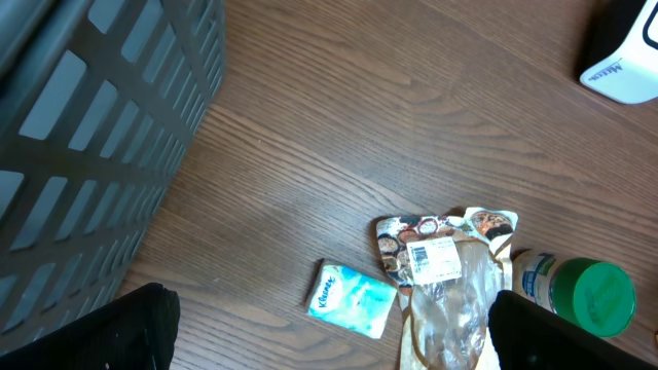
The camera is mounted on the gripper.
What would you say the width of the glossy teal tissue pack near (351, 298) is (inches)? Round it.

About 2 in across.

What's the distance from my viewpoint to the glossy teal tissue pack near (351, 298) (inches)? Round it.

It's about 12 in away.

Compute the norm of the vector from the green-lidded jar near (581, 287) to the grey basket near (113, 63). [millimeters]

Around 368 mm.

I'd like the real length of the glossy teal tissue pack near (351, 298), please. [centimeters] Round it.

That's around 8 cm.

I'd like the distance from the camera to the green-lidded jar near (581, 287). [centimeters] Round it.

I'd say 29 cm.

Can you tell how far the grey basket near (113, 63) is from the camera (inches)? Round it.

That's 5 in.

